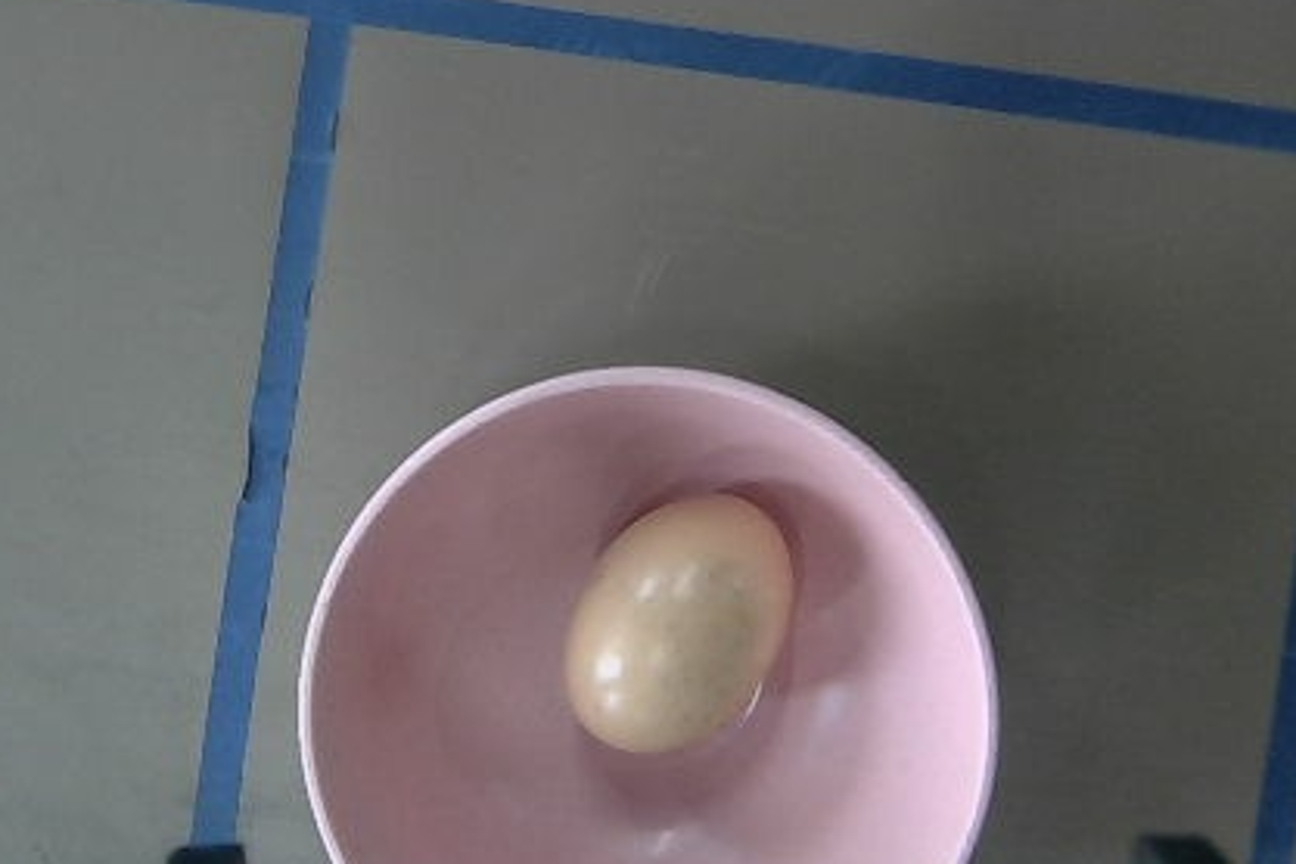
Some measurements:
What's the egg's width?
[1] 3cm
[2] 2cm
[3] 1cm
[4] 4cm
[4]
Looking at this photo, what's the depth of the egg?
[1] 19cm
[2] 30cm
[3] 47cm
[2]
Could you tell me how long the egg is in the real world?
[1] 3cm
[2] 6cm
[2]
